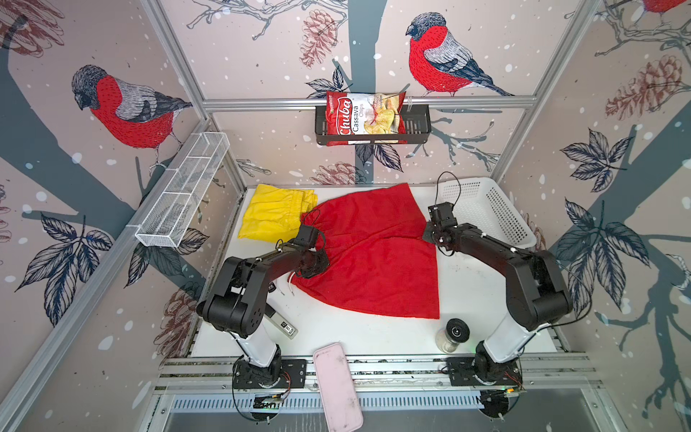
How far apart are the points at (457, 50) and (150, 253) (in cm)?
112.7
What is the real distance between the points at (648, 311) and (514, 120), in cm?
73.4
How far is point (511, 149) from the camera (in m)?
1.122
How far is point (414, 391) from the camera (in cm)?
72.3
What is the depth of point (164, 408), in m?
0.697
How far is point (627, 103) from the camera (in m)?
0.642
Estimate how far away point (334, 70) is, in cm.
91.1
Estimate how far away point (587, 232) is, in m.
0.760
